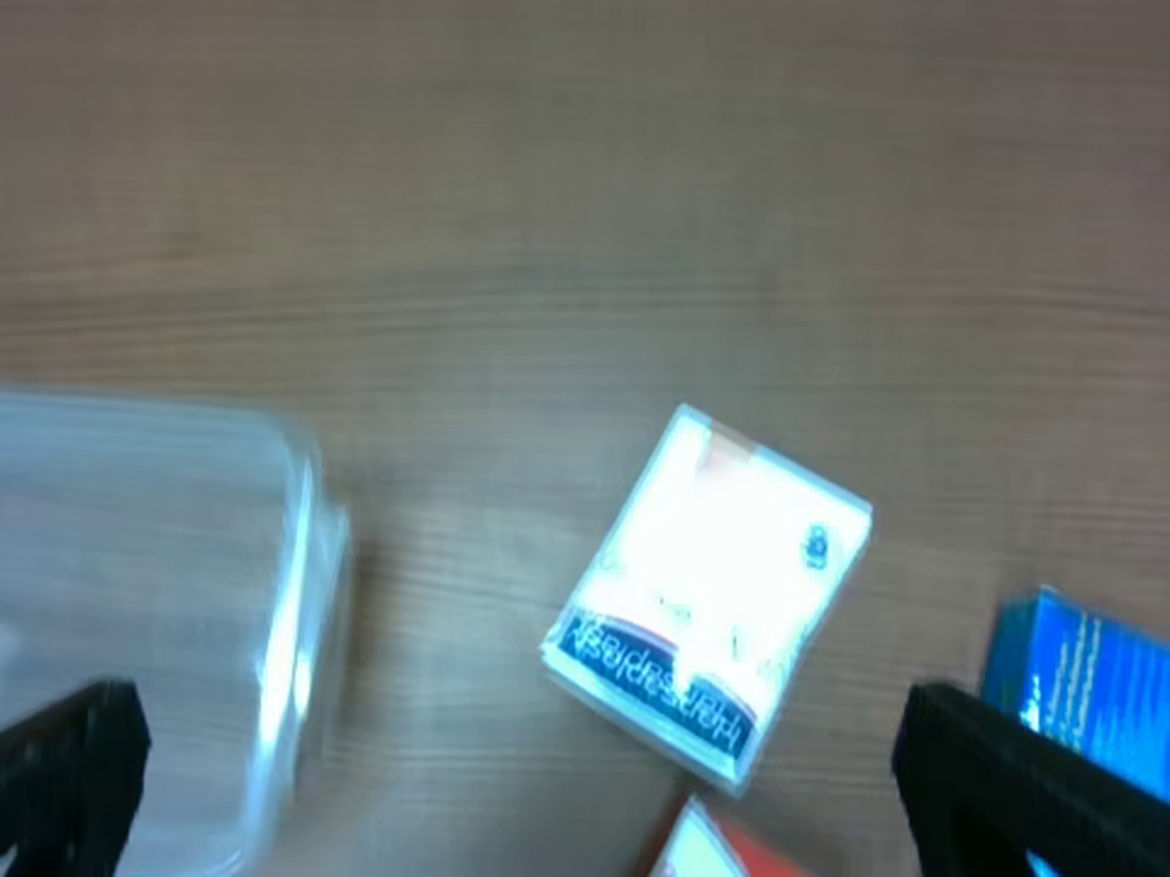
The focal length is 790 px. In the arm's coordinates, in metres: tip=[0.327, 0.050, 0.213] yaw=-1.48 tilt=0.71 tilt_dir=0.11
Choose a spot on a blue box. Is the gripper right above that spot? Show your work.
Blue box: at (1127, 717)
Spot straight below the gripper: (522, 682)
Gap right in the image ~ 0.210 m
Gap up in the image ~ -0.010 m
Image right, in the arm's axes = (cos(yaw), sin(yaw)) = (cos(-1.48), sin(-1.48)) = (0.091, -0.996)
Image up, in the arm's axes = (-sin(yaw), cos(yaw)) = (0.996, 0.091)
Move = gap right * image right + gap up * image up = 0.210 * (0.091, -0.996) + (-0.010) * (0.996, 0.091) = (0.009, -0.210) m
Target = tip + move = (0.327, 0.050) + (0.009, -0.210) = (0.336, -0.160) m
Distance to move = sqrt(0.009**2 + (-0.210)**2) = 0.210 m
Lined up (within 0.02 m)? 0.210 >= 0.02, so no
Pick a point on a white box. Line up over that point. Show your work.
White box: at (712, 598)
Spot straight below the gripper: (522, 682)
Gap right in the image ~ 0.068 m
Gap up in the image ~ 0.030 m
Image right, in the arm's axes = (cos(yaw), sin(yaw)) = (cos(-1.48), sin(-1.48)) = (0.091, -0.996)
Image up, in the arm's axes = (-sin(yaw), cos(yaw)) = (0.996, 0.091)
Move = gap right * image right + gap up * image up = 0.068 * (0.091, -0.996) + 0.030 * (0.996, 0.091) = (0.036, -0.065) m
Target = tip + move = (0.327, 0.050) + (0.036, -0.065) = (0.363, -0.015) m
Distance to move = sqrt(0.036**2 + (-0.065)**2) = 0.074 m
Lined up before moving (within 0.02 m)? 0.074 >= 0.02, so no
